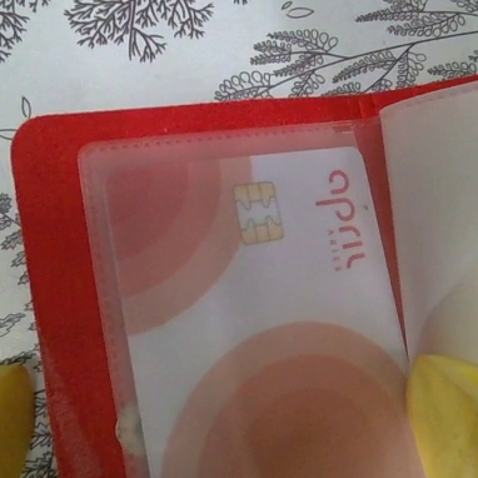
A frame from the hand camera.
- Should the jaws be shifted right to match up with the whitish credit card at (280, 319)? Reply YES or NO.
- YES
